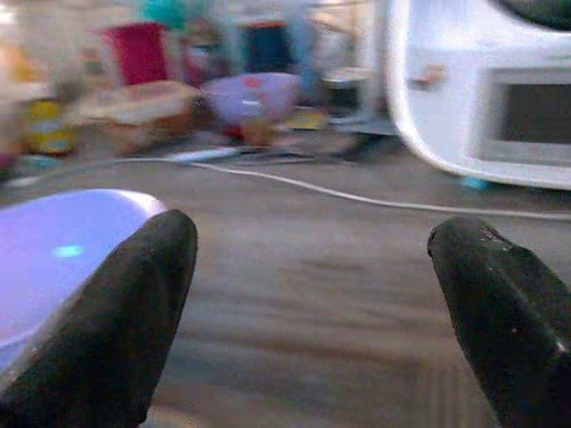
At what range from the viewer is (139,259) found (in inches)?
2.74

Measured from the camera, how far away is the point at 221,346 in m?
0.188

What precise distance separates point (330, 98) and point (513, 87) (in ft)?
0.823

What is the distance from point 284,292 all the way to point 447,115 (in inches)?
8.09

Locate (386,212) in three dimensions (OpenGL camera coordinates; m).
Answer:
(0.083, -0.005, -0.285)

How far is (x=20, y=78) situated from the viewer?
478mm

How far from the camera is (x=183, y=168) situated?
40.9cm

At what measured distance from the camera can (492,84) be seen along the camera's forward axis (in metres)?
0.288

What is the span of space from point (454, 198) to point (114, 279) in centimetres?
28.4

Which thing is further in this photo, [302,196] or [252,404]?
[302,196]

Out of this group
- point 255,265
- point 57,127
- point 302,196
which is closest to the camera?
point 255,265

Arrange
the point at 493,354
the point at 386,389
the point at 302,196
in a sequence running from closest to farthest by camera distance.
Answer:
the point at 493,354
the point at 386,389
the point at 302,196

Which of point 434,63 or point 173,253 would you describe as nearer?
point 173,253

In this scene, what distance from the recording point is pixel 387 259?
23.5cm

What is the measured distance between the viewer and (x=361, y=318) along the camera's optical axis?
195 mm

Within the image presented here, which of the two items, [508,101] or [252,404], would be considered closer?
[252,404]

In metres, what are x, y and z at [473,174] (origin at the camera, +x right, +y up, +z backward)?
(0.156, 0.026, -0.290)

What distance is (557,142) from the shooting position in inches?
10.46

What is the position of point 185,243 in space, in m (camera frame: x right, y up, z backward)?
(-0.024, -0.009, -0.089)

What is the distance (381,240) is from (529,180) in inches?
5.03

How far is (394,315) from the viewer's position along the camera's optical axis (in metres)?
0.194

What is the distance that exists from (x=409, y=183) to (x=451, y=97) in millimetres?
79
